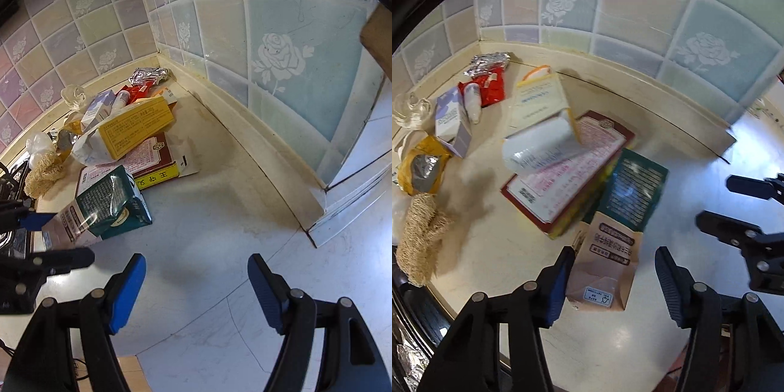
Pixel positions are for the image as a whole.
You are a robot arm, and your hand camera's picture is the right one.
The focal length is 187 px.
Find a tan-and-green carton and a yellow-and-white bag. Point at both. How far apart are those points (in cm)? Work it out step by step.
Tan-and-green carton: at (613, 241), depth ≈ 11.1 cm
Yellow-and-white bag: at (541, 120), depth ≈ 10.8 cm
Gap in the image plane ≈ 9.1 cm
Depth gap = 11.1 - 10.8 = 0.3 cm
Straight-line distance = √(gap in the image plane² + depth gap²) = √(9.1² + 0.3²) = 9.1 cm
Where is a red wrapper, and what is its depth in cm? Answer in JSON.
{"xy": [491, 86], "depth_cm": 18.6}
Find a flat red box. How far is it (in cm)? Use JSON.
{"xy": [565, 175], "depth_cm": 14.4}
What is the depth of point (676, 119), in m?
0.217
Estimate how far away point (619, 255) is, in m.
0.110
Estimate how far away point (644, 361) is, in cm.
12.1
